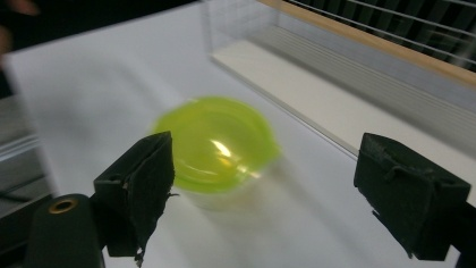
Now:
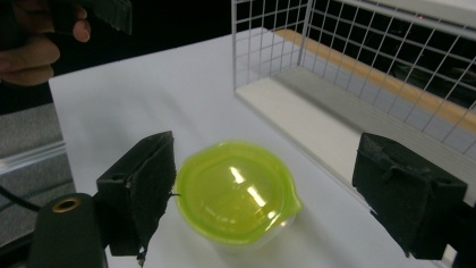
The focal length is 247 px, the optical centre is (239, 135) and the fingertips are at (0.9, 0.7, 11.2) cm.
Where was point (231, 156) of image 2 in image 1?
[205, 110]
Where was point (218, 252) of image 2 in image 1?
[200, 210]
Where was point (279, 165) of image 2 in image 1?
[256, 118]
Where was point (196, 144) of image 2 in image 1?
[168, 104]
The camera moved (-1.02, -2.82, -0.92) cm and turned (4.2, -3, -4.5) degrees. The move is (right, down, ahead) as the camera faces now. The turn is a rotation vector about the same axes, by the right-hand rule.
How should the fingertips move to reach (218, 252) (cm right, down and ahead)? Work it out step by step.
Match in image 1: (200, 210)
Lens distortion: small
Without the rotation = (200, 210) rotated by (-4.2, 3, 4.5) degrees = (206, 227)
Shift in y = 227 - 252 = -25 px
Pixels from centre = 227 - 135 = 92 px
Depth = (focal length · move down - pixels from centre · move ahead) / shift = (247 · (-2.82) - 92 · (-0.92)) / (-25) = (-696.54 - (-84.64)) / (-25) = -611.9 / (-25) = 24.5 cm
Right of the camera = (x - centre x) · depth / focal length = (218 - 239) · 24.5 / 247 = -2.1 cm
Down from the camera = (y - centre y) · depth / focal length = (252 - 135) · 24.5 / 247 = 11.6 cm
Offset = (right, down, depth) - fingertips = (-2.1, 11.6, 24.5) - (0.9, 0.7, 11.2) = (-3.0, 10.9, 13.3) cm
Between the fingers? no
